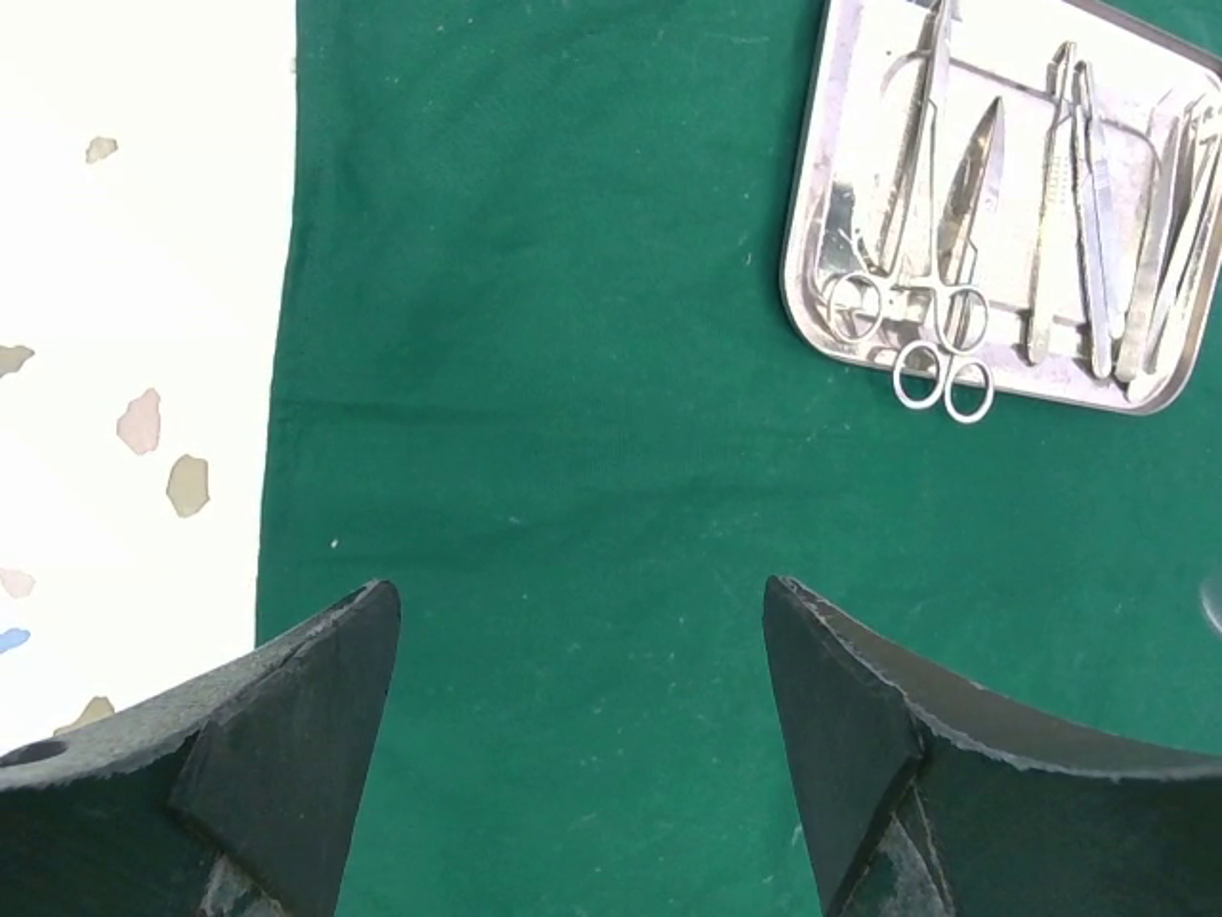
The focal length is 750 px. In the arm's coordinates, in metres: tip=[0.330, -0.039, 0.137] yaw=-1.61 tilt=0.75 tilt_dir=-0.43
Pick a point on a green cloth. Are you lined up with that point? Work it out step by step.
Green cloth: at (558, 419)
Where the gripper would land if it went straight down: (479, 480)
Offset right in the picture ≈ 0.028 m
Offset up in the picture ≈ 0.020 m
Picture right, in the arm's axes = (cos(yaw), sin(yaw)) = (cos(-1.61), sin(-1.61)) = (-0.039, -0.999)
Picture up, in the arm's axes = (-sin(yaw), cos(yaw)) = (0.999, -0.039)
Move = offset right · picture right + offset up · picture up = 0.028 · (-0.039, -0.999) + 0.020 · (0.999, -0.039) = (0.019, -0.029) m
Goal = tip + move = (0.330, -0.039) + (0.019, -0.029) = (0.349, -0.068) m
Length of the move = √(0.019² + (-0.029)²) = 0.035 m
Lined up (within 0.02 m)? 0.035 ≥ 0.02, so no
